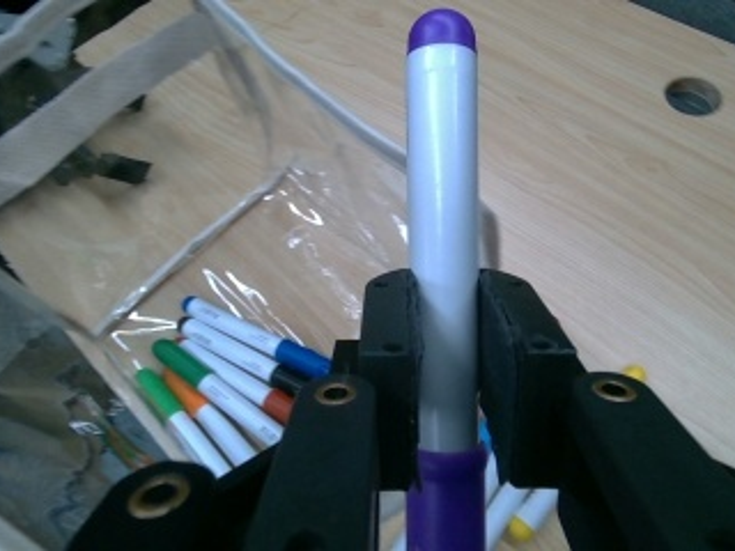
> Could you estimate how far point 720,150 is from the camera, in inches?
About 15.8 in.
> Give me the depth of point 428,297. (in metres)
About 0.109 m.
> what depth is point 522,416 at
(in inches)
About 3.0 in.
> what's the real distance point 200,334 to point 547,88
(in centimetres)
About 37.3 cm.
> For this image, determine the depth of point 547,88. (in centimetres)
About 45.7 cm.
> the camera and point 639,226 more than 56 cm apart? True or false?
False.
